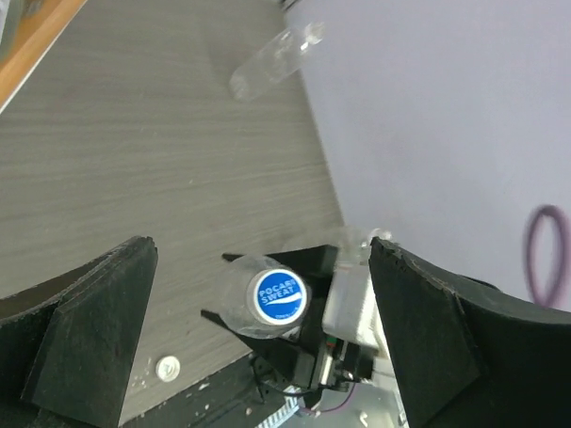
**Question:** Suppose two copies of the small round white plastic cap near x=168, y=367 slid sideways at the same speed in opposite directions. Which way, right or left, is the one that exits the photo first going?
1: right
2: left
**Answer:** 2

**Question:** Which way would a fan aimed from the blue-topped round plastic cap near x=281, y=292 at the small round white plastic cap near x=168, y=367 push the air, right or left as seen by the camera?
1: left
2: right
**Answer:** 1

**Question:** Moving at the same steady speed straight from the camera, which could the gripper reach last, the blue-topped round plastic cap near x=281, y=292 or the small round white plastic cap near x=168, y=367?
1: the blue-topped round plastic cap
2: the small round white plastic cap
**Answer:** 2

